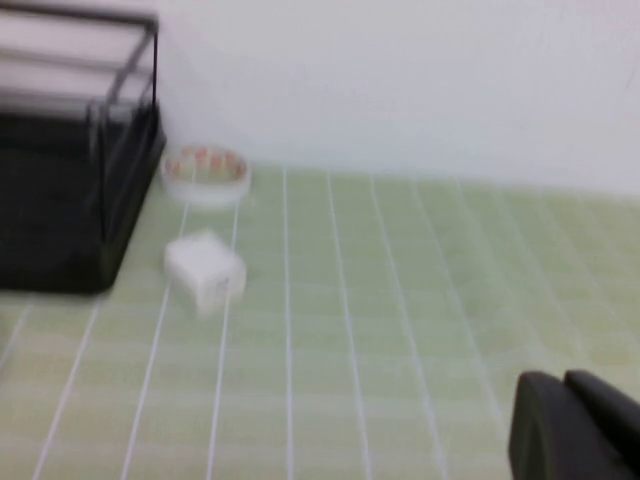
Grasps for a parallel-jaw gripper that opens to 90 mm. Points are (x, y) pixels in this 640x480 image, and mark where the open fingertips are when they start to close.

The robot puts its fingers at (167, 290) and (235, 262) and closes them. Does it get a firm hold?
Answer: Yes

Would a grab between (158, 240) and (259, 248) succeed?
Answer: No

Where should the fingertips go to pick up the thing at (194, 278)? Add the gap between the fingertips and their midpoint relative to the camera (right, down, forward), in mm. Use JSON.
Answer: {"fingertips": [[150, 271], [258, 279]], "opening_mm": 88, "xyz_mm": [-92, 18, 498]}

